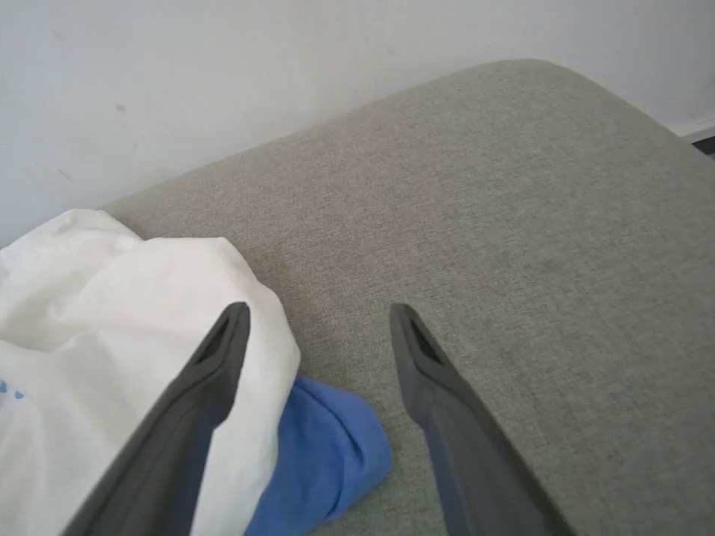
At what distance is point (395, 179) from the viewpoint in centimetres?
26.1

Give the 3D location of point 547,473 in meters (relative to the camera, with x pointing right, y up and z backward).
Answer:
(0.071, -0.077, -0.142)

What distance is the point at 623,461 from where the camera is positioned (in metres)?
0.141

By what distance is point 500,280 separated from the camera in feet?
0.639

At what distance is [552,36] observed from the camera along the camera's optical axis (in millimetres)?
466

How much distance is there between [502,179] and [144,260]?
0.228m

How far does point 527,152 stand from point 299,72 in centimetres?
29.2

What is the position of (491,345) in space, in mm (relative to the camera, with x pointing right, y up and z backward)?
(61, -36, -174)

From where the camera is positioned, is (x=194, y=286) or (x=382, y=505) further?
(x=194, y=286)

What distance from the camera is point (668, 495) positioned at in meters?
0.133

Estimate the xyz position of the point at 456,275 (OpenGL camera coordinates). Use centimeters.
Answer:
(5.2, -0.4, -20.1)

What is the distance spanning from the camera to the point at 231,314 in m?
0.093

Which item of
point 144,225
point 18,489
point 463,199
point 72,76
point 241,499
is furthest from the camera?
point 72,76

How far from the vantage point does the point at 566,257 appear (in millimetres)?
198

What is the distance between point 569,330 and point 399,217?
0.111m

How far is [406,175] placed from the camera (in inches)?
10.33

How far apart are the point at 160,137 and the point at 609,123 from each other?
46.5 cm

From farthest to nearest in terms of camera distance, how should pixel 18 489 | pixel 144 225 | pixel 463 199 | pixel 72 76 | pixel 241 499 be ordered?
1. pixel 72 76
2. pixel 144 225
3. pixel 463 199
4. pixel 18 489
5. pixel 241 499

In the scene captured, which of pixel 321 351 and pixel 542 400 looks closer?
pixel 542 400

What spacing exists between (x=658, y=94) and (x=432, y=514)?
70.1cm

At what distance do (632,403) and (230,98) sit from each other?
0.460 m

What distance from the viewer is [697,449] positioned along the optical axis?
0.462ft

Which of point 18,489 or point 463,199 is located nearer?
point 18,489
